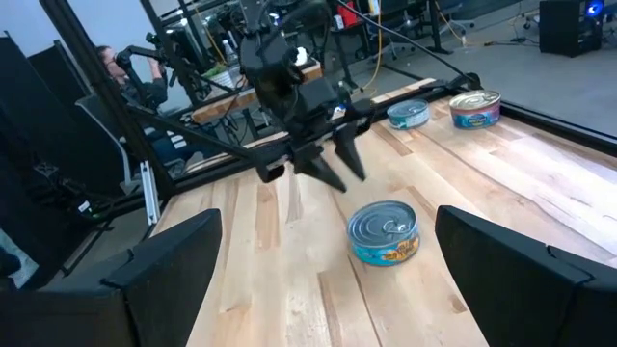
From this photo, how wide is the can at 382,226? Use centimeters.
Around 7.8 centimeters
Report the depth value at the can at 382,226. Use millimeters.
Around 369 millimeters
